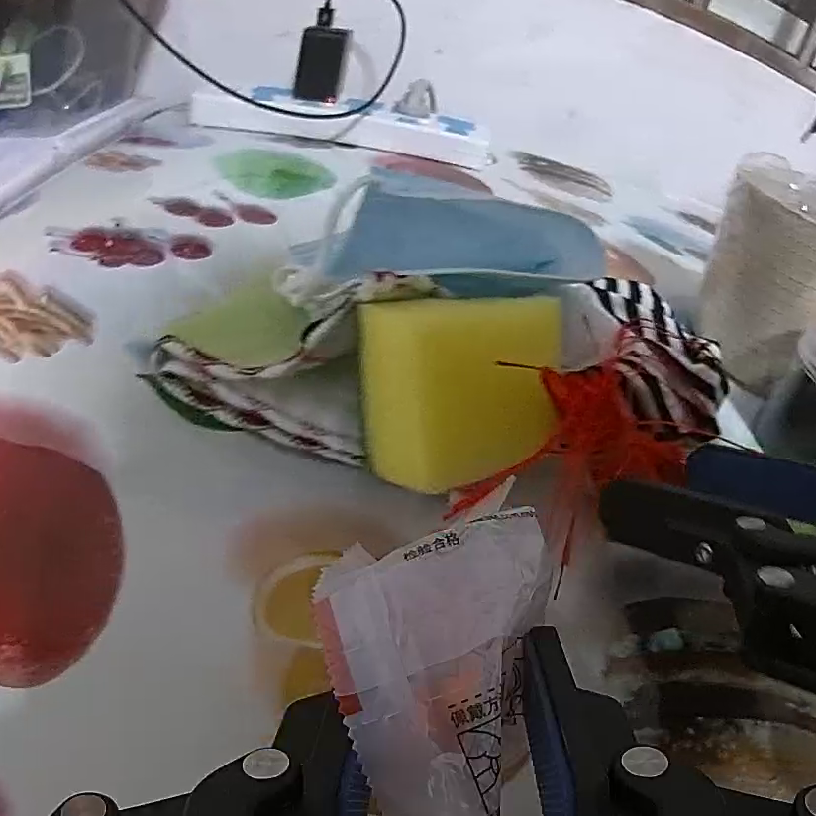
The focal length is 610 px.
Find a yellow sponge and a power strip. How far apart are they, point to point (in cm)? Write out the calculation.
Yellow sponge: pixel (452, 417), depth: about 15.3 cm
Power strip: pixel (447, 140), depth: about 44.1 cm
Difference in the image plane: about 26.7 cm
Depth difference = 44.1 - 15.3 = 28.8 cm
Total distance = sqrt(difference in the image plane^2 + depth difference^2) = sqrt(26.7^2 + 28.8^2) = 39.3 cm
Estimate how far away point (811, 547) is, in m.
0.111
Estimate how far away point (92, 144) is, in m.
0.359
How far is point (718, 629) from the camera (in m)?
0.186
